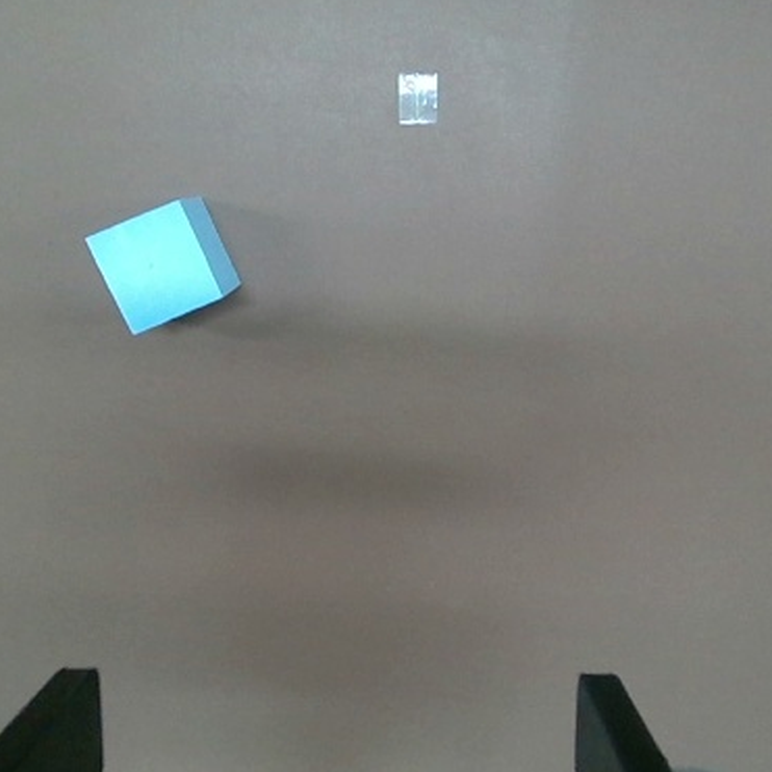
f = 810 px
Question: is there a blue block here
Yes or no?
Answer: yes

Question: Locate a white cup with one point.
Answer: can't see any white cup

